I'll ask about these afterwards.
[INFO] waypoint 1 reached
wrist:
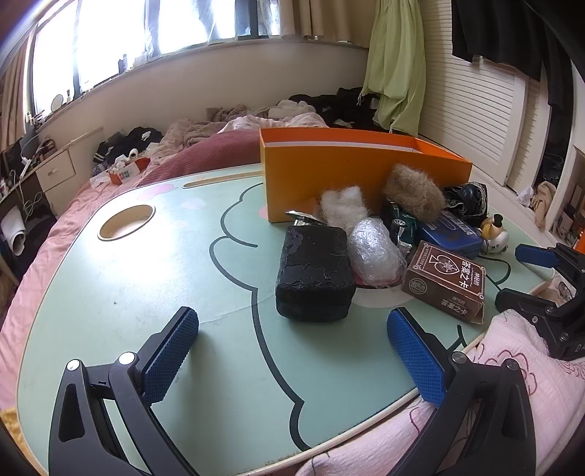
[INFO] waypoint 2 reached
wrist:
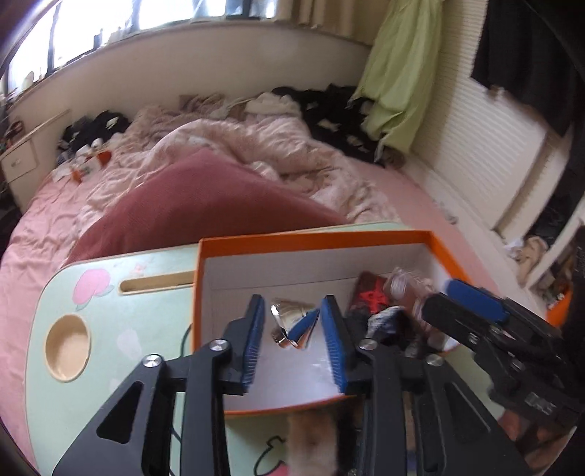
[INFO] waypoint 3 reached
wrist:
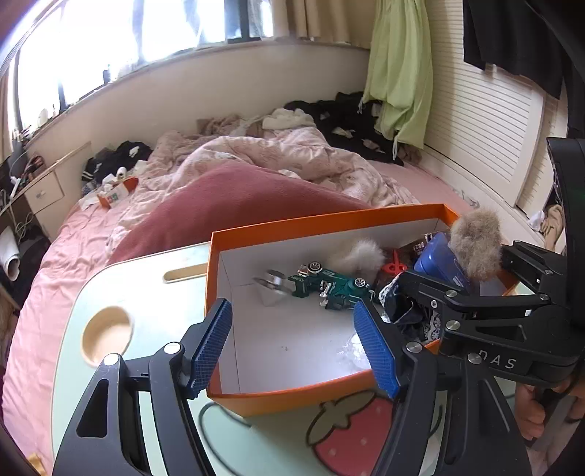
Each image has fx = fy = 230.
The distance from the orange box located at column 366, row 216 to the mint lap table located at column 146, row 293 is 23.7 cm.
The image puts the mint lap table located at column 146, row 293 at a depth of 20.5 cm.
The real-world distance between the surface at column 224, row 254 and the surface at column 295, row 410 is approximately 13.6 cm.
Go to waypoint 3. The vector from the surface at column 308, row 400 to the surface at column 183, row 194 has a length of 31.3 cm.
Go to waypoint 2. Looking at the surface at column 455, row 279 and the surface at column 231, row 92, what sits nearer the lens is the surface at column 455, row 279.
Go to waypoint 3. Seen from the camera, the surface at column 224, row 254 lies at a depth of 18.8 cm.
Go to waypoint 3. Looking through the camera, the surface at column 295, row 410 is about 12.2 cm away.
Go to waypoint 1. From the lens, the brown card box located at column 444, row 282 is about 10.9 cm away.
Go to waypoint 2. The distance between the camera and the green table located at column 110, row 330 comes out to 15.1 cm.
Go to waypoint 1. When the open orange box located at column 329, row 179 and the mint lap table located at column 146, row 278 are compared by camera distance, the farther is the open orange box.
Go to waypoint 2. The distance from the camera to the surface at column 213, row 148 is 47.4 cm.
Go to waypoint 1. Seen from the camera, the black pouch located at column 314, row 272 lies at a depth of 10.5 cm.
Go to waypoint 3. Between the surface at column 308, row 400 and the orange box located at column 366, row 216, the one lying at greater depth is the orange box located at column 366, row 216.
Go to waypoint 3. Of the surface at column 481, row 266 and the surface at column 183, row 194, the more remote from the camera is the surface at column 183, row 194.
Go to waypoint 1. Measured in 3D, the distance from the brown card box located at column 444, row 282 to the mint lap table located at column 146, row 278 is 19.9 cm.
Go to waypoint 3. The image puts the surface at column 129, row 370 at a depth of 5.8 cm.
